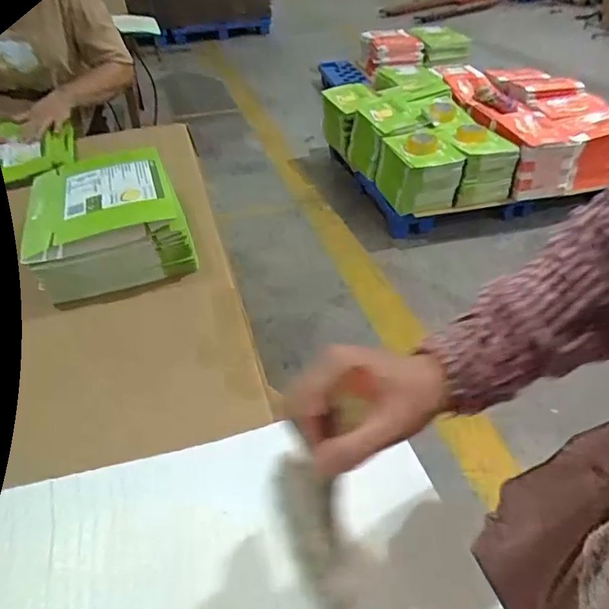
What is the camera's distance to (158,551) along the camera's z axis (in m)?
0.44

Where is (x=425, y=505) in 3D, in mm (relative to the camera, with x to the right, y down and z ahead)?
(107, 178, 449)

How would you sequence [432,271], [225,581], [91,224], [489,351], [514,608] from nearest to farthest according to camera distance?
[489,351]
[225,581]
[514,608]
[91,224]
[432,271]

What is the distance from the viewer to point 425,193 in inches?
83.23

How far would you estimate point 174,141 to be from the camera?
1404mm

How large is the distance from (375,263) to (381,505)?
5.175 ft

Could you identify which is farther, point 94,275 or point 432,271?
point 432,271

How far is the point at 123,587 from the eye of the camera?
418mm

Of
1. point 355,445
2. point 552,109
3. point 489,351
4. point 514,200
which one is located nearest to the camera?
point 355,445

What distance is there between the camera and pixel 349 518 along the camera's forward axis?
465mm

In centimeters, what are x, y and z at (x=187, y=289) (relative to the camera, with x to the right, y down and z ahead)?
(-17.7, -2.3, 76.7)

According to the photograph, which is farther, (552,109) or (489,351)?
(552,109)

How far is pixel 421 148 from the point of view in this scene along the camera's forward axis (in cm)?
214.0

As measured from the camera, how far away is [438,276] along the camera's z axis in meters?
2.01

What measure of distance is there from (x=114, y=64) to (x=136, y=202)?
95.7 centimetres

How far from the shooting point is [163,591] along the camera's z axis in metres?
0.42

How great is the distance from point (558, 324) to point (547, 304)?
1.6cm

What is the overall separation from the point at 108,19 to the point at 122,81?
0.24 m

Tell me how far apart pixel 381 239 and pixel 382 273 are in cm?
39.4

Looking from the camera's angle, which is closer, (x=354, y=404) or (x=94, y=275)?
(x=354, y=404)

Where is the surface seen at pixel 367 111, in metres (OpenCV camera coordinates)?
(0.318, -0.974, 2.565)

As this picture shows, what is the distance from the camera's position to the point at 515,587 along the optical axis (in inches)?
23.67

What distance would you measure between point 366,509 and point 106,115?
1619 mm
